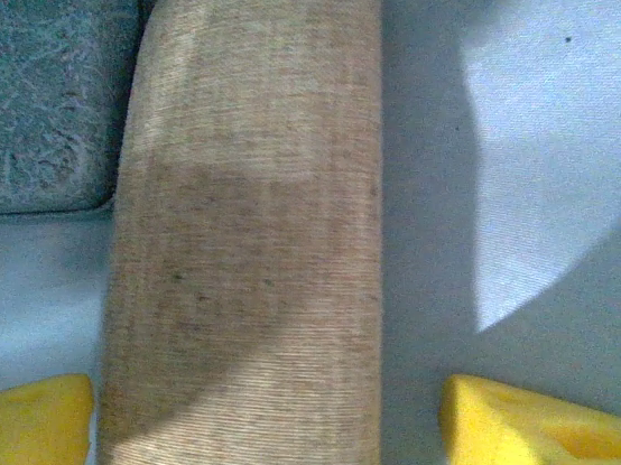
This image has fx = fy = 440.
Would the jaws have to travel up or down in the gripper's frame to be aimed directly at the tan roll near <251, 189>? up
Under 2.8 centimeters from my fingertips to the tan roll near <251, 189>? no
